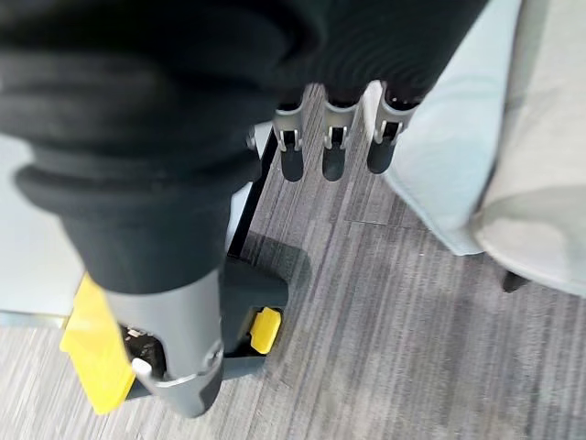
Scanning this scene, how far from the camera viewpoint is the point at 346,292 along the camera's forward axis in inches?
28.56

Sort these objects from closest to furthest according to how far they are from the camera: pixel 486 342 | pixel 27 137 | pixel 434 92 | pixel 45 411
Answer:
pixel 27 137
pixel 434 92
pixel 486 342
pixel 45 411

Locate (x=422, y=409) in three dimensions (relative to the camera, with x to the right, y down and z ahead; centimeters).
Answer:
(27.5, 34.1, 55.9)

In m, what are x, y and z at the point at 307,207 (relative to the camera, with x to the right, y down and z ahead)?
(0.082, -0.079, 0.883)

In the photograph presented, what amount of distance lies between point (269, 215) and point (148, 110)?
931 mm

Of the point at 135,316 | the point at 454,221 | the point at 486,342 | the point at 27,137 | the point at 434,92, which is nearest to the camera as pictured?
the point at 27,137

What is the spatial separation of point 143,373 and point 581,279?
0.341m

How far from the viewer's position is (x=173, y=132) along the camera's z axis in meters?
0.045

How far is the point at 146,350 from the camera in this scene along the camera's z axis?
0.068 metres

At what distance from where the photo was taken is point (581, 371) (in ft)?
1.468

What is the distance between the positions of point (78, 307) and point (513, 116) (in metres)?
0.845

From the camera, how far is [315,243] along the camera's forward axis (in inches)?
32.52

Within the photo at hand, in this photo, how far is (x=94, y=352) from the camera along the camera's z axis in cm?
56.9

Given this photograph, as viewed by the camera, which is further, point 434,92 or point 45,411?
point 45,411

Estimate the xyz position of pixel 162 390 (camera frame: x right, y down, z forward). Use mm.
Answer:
(-32, 42, 78)

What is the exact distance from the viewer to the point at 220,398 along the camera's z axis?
2.833ft

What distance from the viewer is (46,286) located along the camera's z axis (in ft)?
2.110

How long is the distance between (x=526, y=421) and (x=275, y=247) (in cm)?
66.8

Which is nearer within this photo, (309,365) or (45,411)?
(309,365)

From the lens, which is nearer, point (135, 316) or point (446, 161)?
point (135, 316)

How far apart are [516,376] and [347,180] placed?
1.840 feet

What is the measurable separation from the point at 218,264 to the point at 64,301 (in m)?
0.792

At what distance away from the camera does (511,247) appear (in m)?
0.281
